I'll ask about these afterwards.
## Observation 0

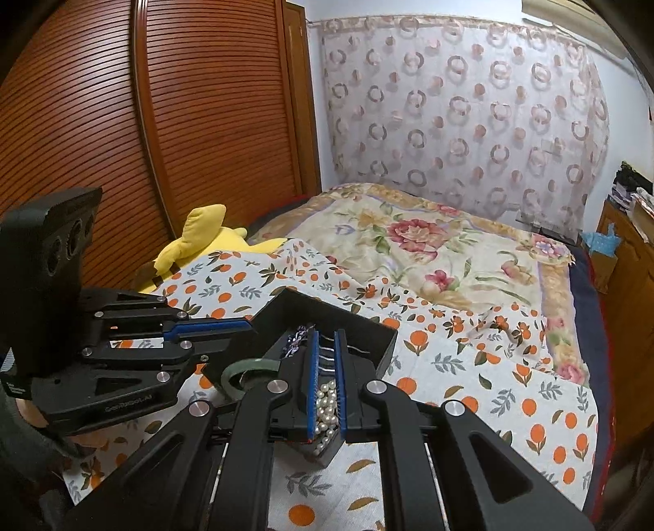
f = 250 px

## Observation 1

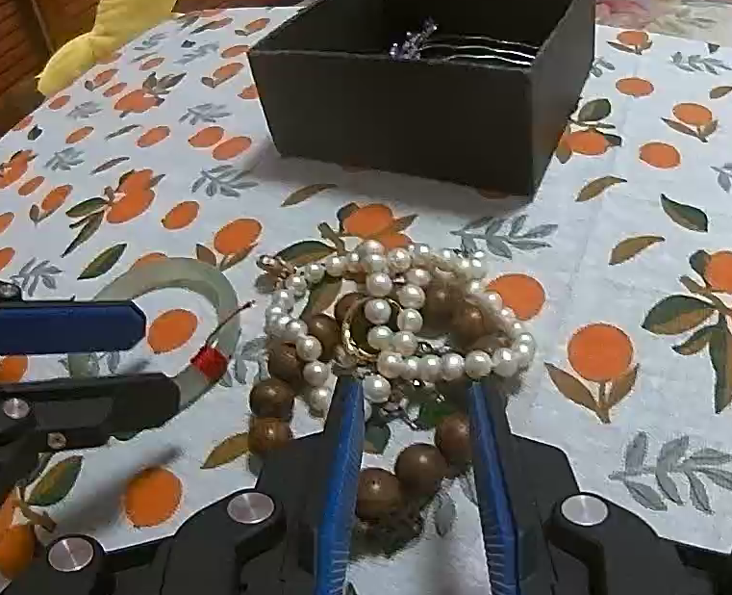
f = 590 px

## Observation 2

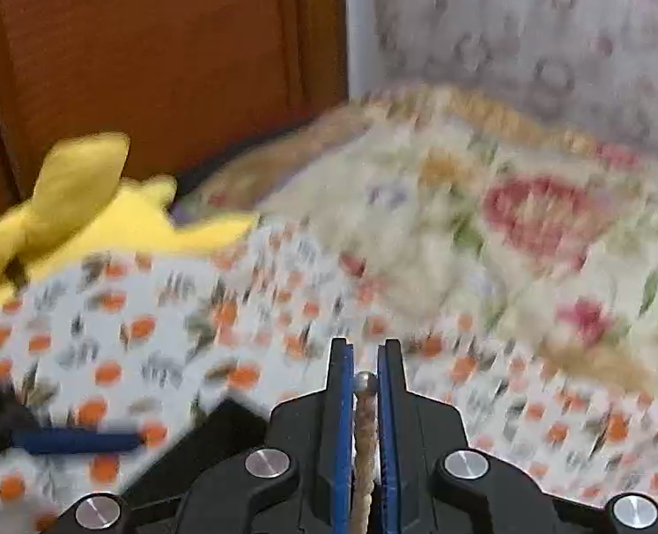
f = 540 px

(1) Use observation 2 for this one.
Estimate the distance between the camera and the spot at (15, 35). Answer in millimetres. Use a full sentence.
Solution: The camera depth at the spot at (15, 35) is 695 mm.
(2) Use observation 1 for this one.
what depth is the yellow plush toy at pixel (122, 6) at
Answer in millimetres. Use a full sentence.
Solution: Along the camera's viewing axis, the yellow plush toy at pixel (122, 6) is 585 mm out.
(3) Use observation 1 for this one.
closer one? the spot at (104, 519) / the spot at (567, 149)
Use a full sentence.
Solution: Between the spot at (104, 519) and the spot at (567, 149), the lens is nearest to the spot at (104, 519).
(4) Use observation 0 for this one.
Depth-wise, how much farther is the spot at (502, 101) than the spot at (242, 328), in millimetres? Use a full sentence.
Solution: Behind the spot at (242, 328), at a greater camera distance, sits the spot at (502, 101), by 915 mm.
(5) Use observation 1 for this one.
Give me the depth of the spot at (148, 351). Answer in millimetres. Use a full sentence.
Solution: The spot at (148, 351) has a depth from the camera of 211 mm.
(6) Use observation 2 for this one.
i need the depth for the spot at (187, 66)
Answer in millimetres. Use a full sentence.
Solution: From the look of it, the spot at (187, 66) is 1008 mm from the camera.
